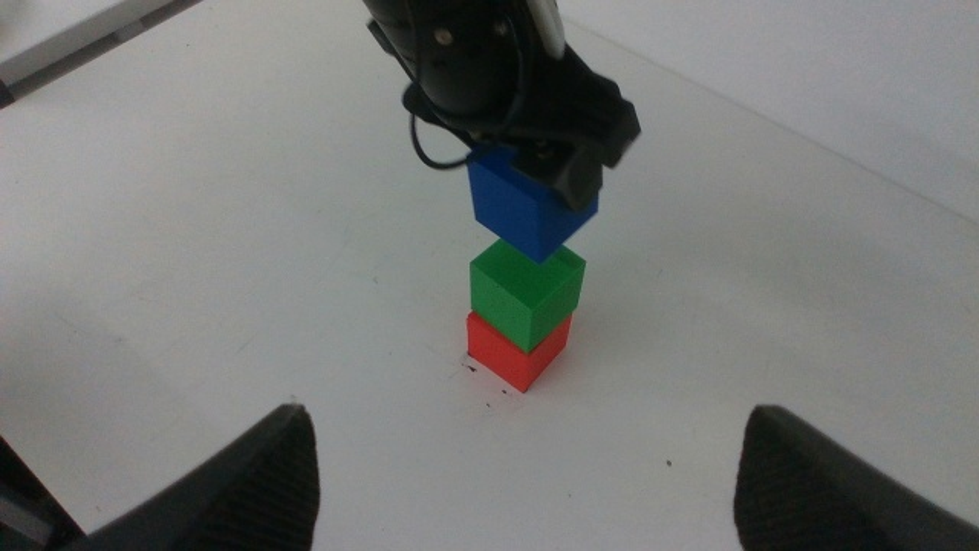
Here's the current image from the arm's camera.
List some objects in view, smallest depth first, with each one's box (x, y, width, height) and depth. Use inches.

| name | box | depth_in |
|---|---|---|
| green cube | [470, 240, 116, 112] | 15.3 |
| red cube | [467, 312, 105, 80] | 17.9 |

